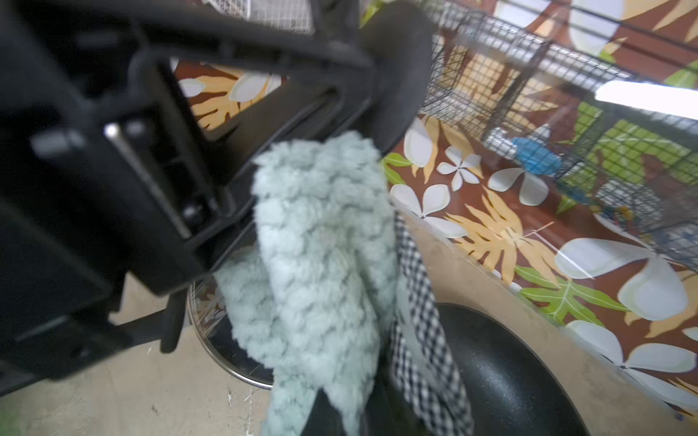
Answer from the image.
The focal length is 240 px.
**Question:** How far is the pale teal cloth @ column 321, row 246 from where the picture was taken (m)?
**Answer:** 0.064 m

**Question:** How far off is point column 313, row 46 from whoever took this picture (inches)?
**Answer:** 2.5 in

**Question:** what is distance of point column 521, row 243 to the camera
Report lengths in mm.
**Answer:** 544 mm

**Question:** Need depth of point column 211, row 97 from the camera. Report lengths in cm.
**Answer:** 55.6 cm

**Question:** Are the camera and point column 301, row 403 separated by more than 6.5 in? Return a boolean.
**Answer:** false

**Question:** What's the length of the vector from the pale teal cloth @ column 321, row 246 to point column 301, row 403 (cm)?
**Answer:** 6.3 cm

